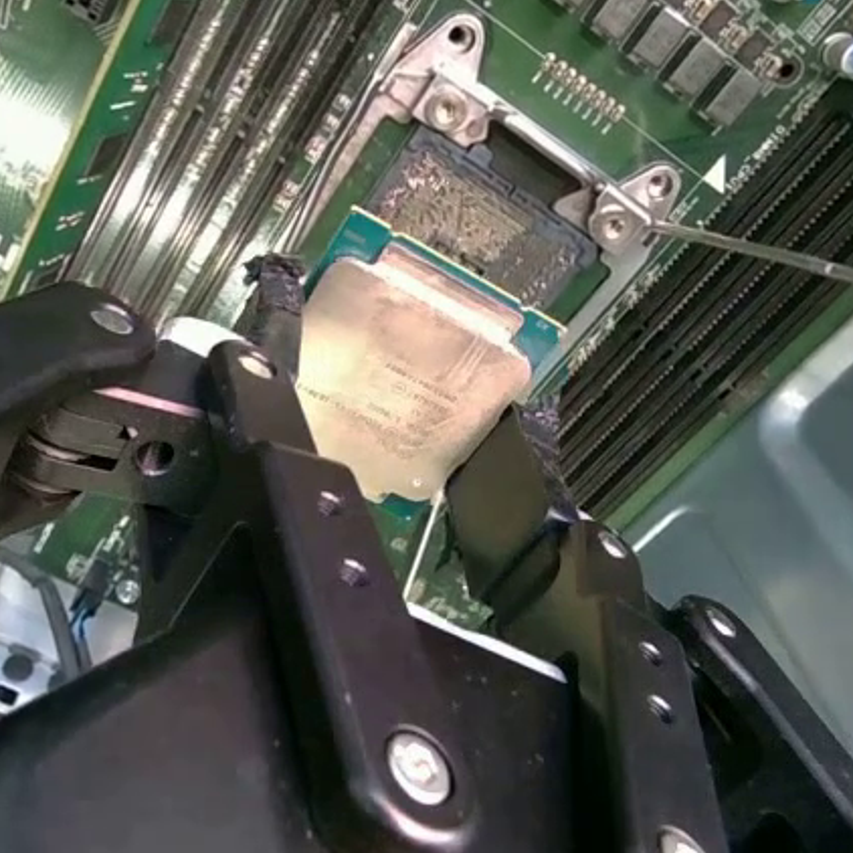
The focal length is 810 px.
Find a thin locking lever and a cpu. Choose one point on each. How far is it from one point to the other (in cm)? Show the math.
Thin locking lever: pixel (819, 263), depth ≈ 13.5 cm
Cpu: pixel (397, 405), depth ≈ 14.7 cm
Difference across the image ≈ 7.5 cm
Depth difference = 14.7 - 13.5 = 1.2 cm
Straight-line distance = sqrt(difference across the image^2 + depth difference^2) = sqrt(7.5^2 + 1.2^2) = 7.6 cm
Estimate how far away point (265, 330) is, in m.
0.128
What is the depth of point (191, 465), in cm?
10.6
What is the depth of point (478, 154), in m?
0.174
